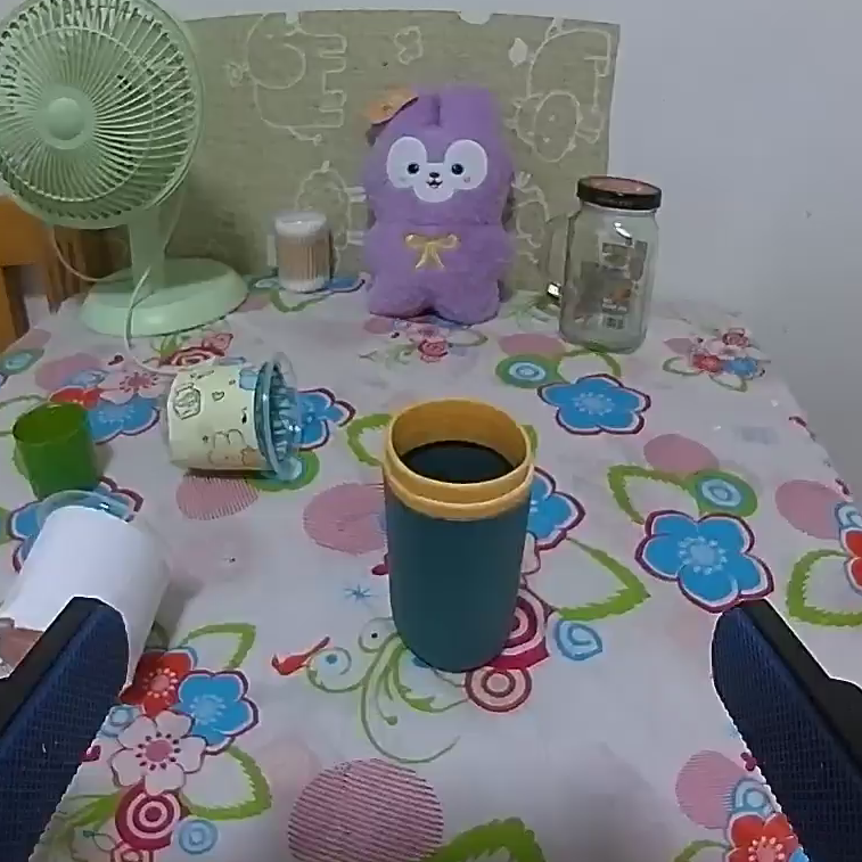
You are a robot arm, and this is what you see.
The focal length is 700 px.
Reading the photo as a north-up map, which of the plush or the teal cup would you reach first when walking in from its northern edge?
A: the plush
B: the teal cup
A

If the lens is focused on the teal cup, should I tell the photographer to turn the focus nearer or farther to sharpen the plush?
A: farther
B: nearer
A

